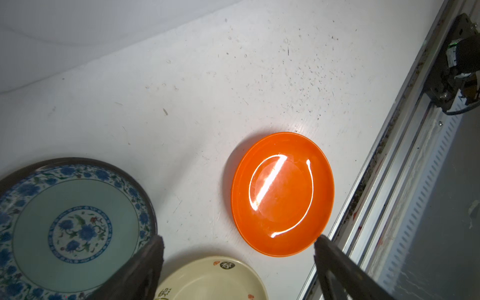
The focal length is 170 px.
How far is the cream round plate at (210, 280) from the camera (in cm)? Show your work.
Physical span ≈ 10.9 cm
Edge pixels: (166, 277), (259, 277)
Apparent span = 259 − 166 = 93 px
Distance = focal length × physical span / apparent span = 170 × 10.9 / 93 = 19.9 cm
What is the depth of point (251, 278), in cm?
21.2
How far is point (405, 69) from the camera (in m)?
0.313
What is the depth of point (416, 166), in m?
0.310
